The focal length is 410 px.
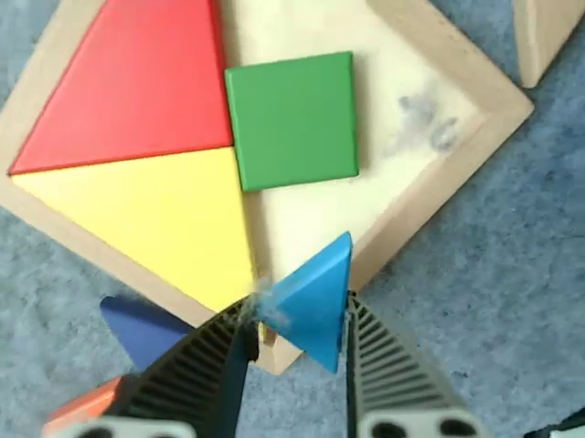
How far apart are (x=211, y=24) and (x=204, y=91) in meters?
0.017

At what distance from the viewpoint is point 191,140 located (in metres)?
0.118

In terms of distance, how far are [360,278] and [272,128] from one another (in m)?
0.058

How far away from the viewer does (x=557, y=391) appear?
16.6 cm

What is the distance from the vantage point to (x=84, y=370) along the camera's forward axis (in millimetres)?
166

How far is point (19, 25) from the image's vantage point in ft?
0.378

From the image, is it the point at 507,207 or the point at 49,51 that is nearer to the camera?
the point at 49,51

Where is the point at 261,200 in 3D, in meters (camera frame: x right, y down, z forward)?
(-0.011, -0.007, 0.132)

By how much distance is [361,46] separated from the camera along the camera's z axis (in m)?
0.113

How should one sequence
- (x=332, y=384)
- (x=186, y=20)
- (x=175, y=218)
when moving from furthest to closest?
(x=332, y=384) > (x=175, y=218) > (x=186, y=20)

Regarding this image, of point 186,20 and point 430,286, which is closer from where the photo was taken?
point 186,20

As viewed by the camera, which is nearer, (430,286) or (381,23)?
(381,23)

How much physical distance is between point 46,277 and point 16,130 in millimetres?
54

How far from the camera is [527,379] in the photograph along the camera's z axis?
0.164m

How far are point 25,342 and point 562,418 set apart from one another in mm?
220

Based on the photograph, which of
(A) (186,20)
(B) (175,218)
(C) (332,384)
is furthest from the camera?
(C) (332,384)

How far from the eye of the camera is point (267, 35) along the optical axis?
0.368 ft

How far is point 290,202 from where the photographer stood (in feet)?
0.434

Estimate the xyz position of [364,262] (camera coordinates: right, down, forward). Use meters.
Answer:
(0.023, 0.013, 0.136)

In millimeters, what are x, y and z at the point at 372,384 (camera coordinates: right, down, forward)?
(16, 33, 84)

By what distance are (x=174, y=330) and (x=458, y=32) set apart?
0.418ft

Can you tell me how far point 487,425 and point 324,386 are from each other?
0.235 feet

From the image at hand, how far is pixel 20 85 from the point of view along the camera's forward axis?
0.116 m
